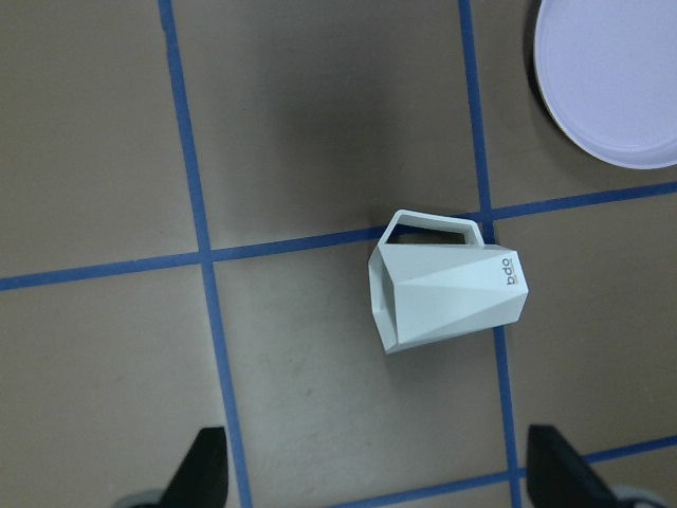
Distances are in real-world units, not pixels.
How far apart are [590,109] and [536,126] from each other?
48 mm

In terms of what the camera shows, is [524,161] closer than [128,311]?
No

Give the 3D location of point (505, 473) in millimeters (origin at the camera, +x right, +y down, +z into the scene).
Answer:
(149, 203, 449)

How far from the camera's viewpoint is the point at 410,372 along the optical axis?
430 mm

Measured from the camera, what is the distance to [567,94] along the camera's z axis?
415mm

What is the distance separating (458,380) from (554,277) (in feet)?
0.413

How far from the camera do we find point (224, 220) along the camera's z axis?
0.399 metres

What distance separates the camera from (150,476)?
0.412 metres

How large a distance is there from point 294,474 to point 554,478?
1.124 ft

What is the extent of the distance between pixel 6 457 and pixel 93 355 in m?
0.111

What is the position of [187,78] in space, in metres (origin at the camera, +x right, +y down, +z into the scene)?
(-0.122, -0.137, 0.385)

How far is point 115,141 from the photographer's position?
1.257 ft

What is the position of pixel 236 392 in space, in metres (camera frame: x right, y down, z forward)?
(-0.090, 0.117, 0.413)

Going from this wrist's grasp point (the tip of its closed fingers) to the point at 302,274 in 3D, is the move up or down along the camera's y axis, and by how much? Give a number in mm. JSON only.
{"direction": "up", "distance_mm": 40}

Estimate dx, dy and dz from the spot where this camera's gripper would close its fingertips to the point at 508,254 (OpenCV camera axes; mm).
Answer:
(114, -57, 213)

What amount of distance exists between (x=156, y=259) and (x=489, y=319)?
26.6 cm

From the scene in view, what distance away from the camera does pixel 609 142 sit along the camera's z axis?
1.391 feet

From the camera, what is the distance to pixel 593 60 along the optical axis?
416 mm

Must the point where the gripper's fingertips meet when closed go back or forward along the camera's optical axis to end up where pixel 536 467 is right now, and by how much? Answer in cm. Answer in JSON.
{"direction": "back", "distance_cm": 2.2}

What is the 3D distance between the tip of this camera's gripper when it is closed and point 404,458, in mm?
307

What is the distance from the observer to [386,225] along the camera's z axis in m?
0.415

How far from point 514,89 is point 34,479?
0.517m

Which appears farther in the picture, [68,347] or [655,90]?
[655,90]

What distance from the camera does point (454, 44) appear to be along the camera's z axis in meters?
0.406
